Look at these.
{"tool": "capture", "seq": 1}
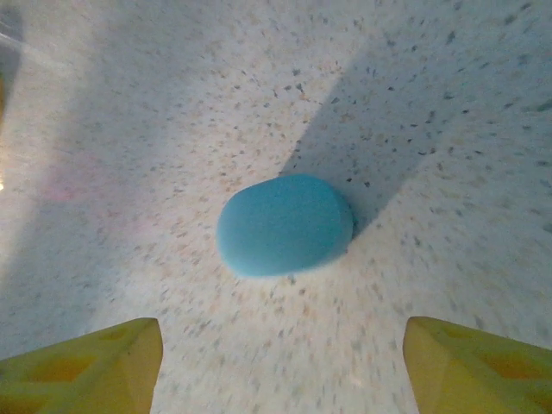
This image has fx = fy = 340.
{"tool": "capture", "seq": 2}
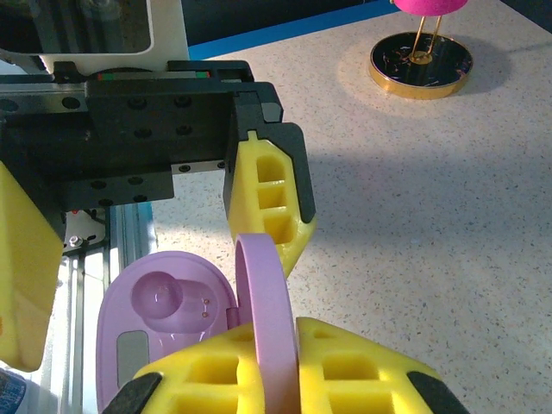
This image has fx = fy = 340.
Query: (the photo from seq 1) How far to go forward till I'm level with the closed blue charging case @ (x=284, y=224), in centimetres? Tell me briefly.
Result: Roughly 5.0cm.
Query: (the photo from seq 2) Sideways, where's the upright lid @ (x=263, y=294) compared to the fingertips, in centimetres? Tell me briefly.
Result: 0.4cm left.
